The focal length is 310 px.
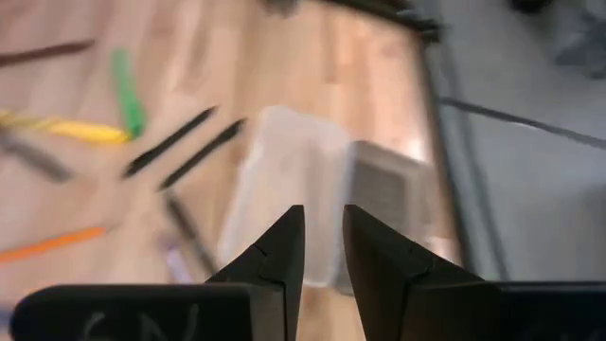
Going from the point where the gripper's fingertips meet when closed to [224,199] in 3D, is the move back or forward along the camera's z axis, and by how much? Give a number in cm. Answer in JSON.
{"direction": "forward", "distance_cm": 26.7}

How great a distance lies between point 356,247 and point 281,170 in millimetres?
331

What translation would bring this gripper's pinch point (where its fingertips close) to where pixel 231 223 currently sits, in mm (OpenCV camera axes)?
(-95, 44, 259)

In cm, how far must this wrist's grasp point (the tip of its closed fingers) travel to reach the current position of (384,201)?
35.6

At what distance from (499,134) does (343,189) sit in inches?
81.83

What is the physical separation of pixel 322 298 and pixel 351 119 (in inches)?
10.73

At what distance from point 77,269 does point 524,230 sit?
83.16 inches

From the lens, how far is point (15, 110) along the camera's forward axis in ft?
1.11

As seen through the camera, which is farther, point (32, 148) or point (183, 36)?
point (183, 36)

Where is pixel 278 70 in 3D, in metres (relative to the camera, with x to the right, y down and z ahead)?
(-0.037, -0.157, 0.485)

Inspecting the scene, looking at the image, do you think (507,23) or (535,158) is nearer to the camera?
(535,158)

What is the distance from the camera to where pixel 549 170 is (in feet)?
6.85

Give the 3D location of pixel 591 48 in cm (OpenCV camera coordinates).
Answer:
(250.5, -105.3, 265.2)

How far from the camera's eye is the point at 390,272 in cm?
6.6

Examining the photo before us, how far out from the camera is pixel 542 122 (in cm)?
228.9

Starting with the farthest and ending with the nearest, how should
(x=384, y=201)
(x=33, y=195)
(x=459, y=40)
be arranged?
(x=459, y=40)
(x=384, y=201)
(x=33, y=195)

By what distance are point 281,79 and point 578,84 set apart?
11.012 ft

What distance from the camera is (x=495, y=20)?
268.3 centimetres

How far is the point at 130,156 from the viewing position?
0.36 m

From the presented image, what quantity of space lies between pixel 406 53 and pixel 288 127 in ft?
1.08

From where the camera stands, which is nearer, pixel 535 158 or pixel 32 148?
pixel 32 148

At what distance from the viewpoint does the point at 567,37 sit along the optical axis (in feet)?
8.96

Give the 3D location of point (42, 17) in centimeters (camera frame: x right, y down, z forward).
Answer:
(-33.2, -19.5, 39.0)

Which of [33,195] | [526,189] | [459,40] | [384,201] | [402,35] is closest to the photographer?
[33,195]

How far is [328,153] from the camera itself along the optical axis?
453 mm

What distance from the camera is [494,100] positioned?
2.21m

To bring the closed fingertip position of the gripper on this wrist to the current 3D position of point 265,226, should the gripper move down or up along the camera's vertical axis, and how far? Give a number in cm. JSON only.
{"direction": "down", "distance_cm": 5.1}
